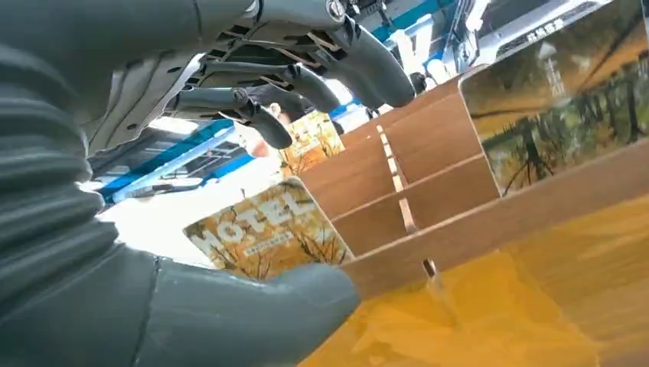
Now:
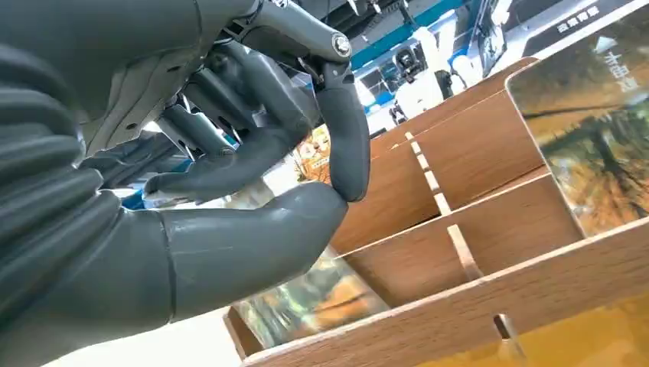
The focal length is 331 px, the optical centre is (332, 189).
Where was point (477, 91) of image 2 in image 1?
[436, 93]
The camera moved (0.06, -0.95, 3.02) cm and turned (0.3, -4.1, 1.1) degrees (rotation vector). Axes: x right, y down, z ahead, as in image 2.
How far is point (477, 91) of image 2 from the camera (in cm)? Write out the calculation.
In image 1: (436, 93)
Lens distortion: small
Without the rotation = (436, 93) rotated by (-0.3, 4.1, -1.1) degrees = (461, 90)
Disparity in x = 461 - 477 = -16 px
Pixels from centre = 461 - 332 = 129 px
Depth = (focal length * move right - pixels from centre * move ahead) / disparity = (331 * 0.06 - 129 * 3.02) / (-16) = (19.86 - 389.58) / (-16) = -369.72 / (-16) = 23.1 cm
